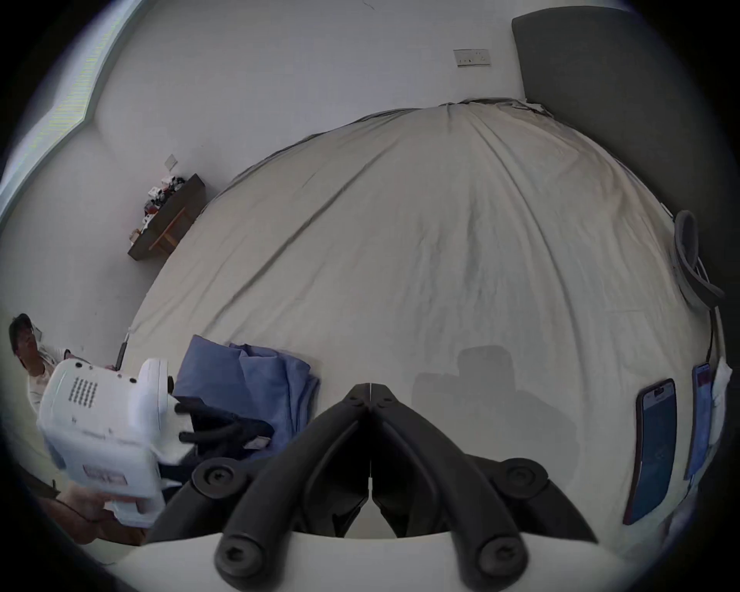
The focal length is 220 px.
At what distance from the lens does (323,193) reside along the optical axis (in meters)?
0.49

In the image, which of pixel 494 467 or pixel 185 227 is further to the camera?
pixel 185 227

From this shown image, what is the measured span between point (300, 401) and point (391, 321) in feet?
0.44

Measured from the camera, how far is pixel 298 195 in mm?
541

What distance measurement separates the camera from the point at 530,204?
0.882 feet

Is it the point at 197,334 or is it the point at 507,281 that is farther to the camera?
the point at 197,334

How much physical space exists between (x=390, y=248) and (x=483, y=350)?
18.6cm

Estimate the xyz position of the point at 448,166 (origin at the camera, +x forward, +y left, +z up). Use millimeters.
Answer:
(392, -167, 275)

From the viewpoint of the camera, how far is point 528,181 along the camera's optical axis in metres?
0.30

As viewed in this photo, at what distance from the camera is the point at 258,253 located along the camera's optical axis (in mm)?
437

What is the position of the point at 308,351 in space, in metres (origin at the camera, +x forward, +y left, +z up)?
(0.257, 0.074, -0.067)

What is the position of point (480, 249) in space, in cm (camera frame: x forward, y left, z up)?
(25.6, -14.3, 6.1)

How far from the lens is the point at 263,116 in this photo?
2.989ft

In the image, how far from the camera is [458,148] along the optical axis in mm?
431

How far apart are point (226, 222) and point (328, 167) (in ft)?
1.43

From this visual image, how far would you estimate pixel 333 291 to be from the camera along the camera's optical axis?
29.7 centimetres

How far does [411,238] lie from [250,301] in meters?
0.29

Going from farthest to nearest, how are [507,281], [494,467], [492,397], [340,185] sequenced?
[340,185] → [507,281] → [492,397] → [494,467]

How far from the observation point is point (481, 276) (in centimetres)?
23.6

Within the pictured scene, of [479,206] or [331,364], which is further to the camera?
[479,206]

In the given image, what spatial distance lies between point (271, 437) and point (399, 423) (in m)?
0.20

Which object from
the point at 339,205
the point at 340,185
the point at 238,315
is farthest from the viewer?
the point at 340,185

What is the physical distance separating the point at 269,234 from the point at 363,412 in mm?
489
